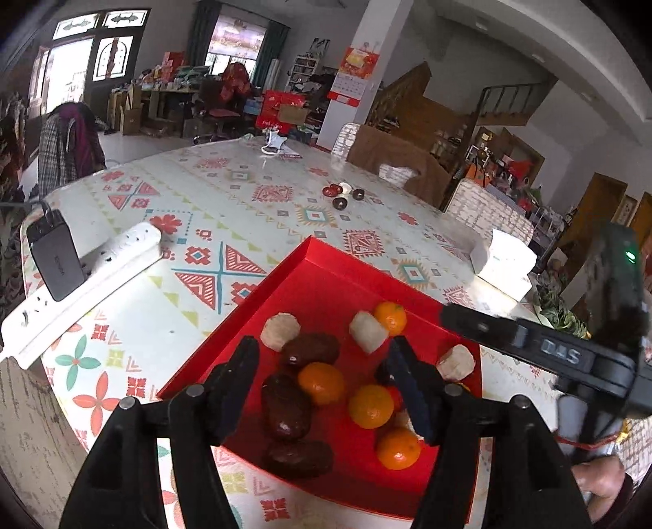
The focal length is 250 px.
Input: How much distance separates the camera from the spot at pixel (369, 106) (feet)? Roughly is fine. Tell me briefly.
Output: It's roughly 7 ft from the lens.
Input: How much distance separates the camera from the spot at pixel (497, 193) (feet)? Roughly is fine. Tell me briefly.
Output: It's roughly 7 ft from the lens.
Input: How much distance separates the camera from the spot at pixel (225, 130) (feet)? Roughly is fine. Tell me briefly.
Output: It's roughly 9 ft from the lens.
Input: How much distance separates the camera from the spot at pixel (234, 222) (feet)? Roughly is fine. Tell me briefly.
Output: It's roughly 1 ft from the lens.
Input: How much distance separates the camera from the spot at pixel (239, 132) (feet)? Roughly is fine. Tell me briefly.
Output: It's roughly 9 ft from the lens.
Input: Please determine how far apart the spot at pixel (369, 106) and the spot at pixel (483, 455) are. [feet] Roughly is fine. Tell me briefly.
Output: Approximately 9 ft.
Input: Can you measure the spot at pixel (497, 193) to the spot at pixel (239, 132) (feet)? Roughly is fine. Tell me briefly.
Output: Around 11 ft, point to point.
